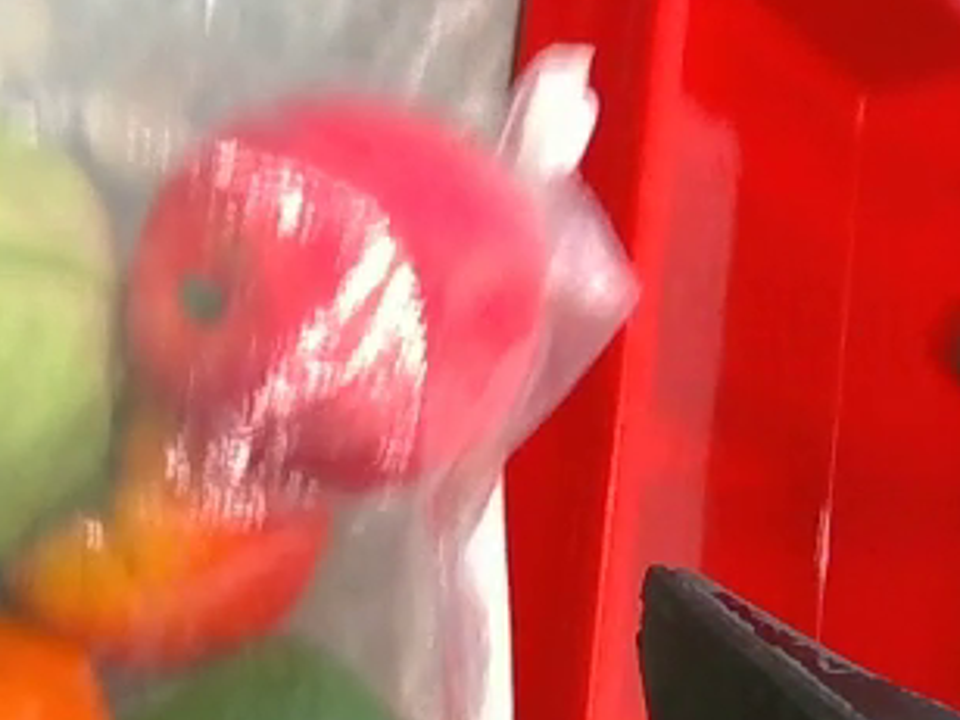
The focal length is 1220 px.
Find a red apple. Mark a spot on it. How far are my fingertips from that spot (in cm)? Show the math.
Where the fingertips would meet: pixel (286, 589), depth ≈ 14.9 cm
Red apple: pixel (344, 263), depth ≈ 20.9 cm
Forward = object depth - fingertip depth = 20.9 - 14.9 = 6.0 cm
Right of the fingertips ≈ 0.7 cm
Down from the fingertips ≈ -4.9 cm
Straight-line distance = sqrt(forward^2 + right^2 + down^2) = sqrt(6.0^2 + 0.7^2 + (-4.9)^2) = 7.8 cm
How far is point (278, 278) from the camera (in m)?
0.209
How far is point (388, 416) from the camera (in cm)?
21.5
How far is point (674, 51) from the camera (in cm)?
37.4
